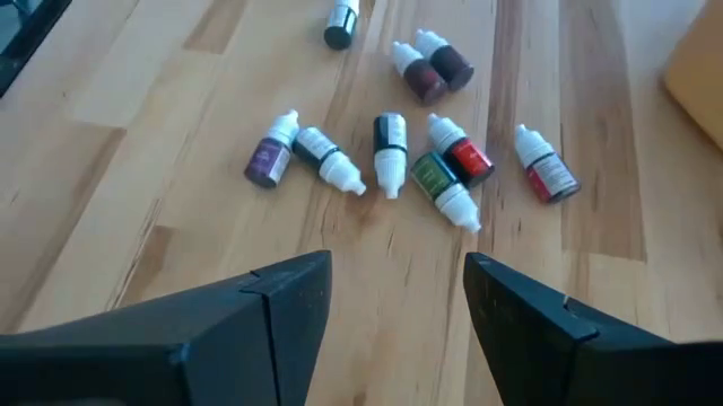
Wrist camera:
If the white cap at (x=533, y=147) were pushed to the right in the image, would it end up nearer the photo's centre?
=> no
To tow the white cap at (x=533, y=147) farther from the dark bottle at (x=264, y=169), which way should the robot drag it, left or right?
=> right
